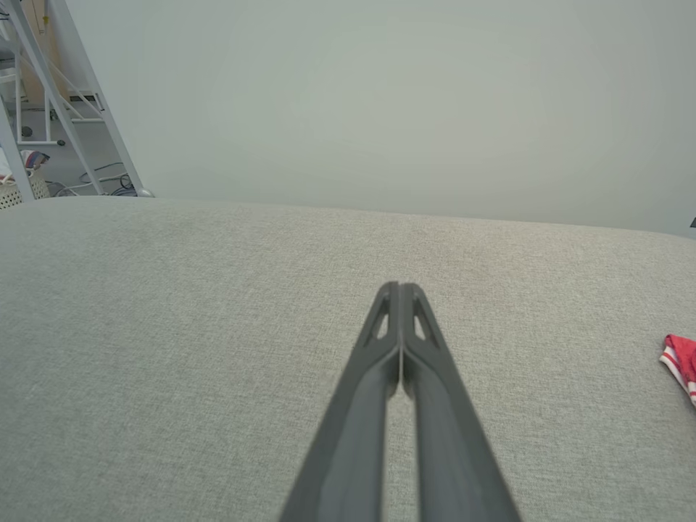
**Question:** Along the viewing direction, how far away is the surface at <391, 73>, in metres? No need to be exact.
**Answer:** 0.57 metres.

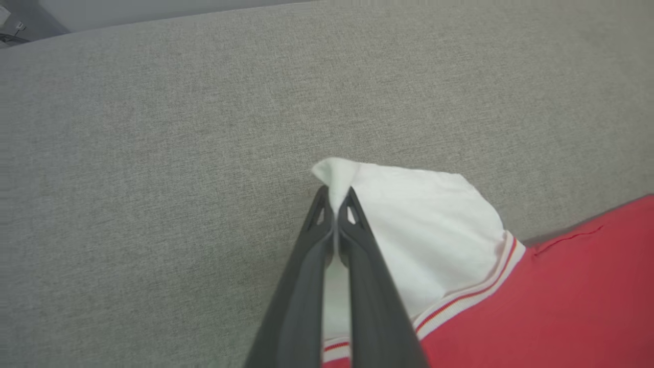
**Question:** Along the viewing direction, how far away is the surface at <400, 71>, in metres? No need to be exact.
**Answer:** 0.20 metres.

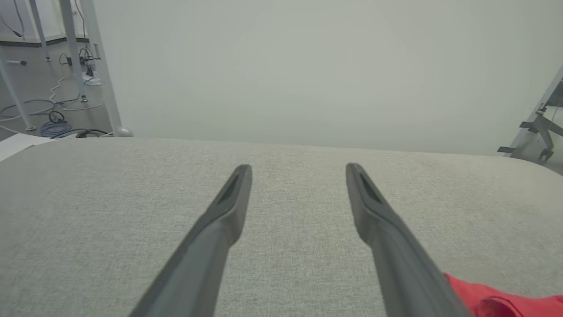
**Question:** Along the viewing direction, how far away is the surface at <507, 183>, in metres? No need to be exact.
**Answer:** 0.40 metres.

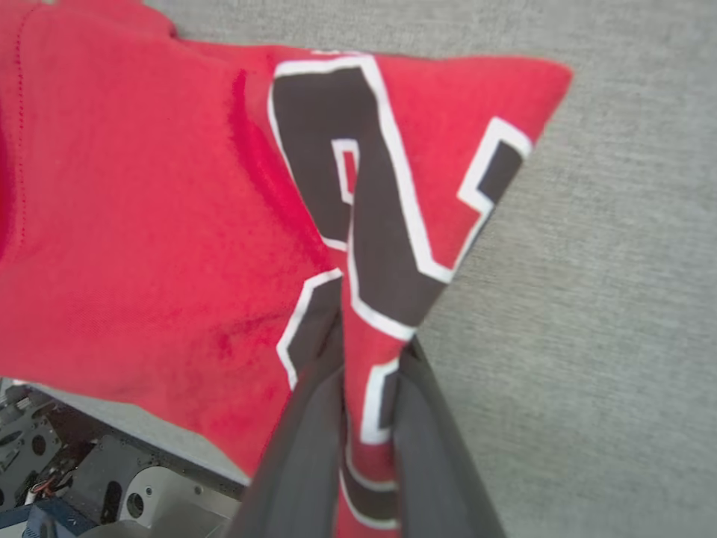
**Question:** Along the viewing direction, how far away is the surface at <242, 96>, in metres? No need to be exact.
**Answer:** 0.13 metres.

